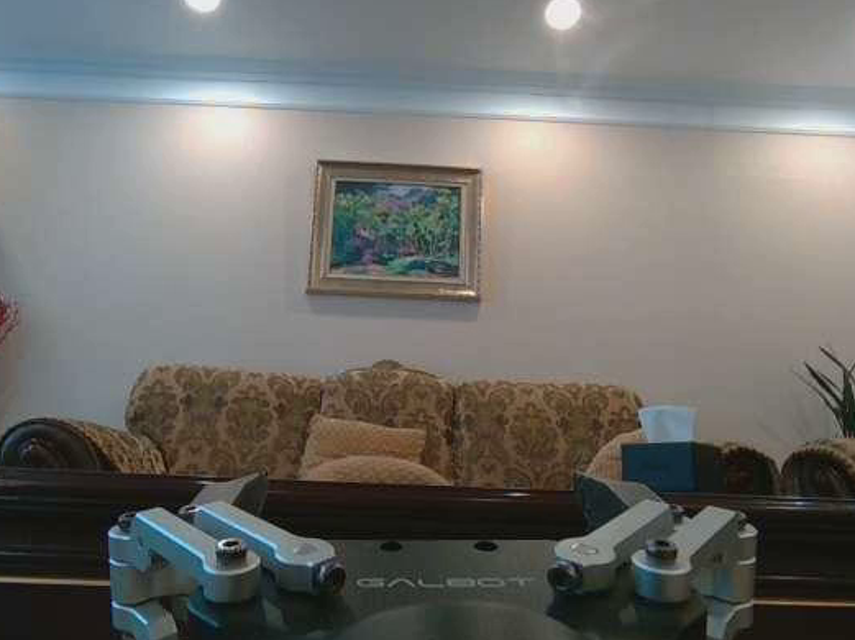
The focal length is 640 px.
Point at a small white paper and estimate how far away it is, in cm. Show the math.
Pixel: (667, 422)
Edges: (640, 424), (694, 424)
Size in the image = 694 - 640 = 54 px
Physical size: about 8.9 cm
Depth = focal length * physical size / size in the image = 640 * 8.9 / 54 = 105.5 cm
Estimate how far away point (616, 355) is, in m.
2.838
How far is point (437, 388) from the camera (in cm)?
254.2
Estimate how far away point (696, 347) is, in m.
2.860
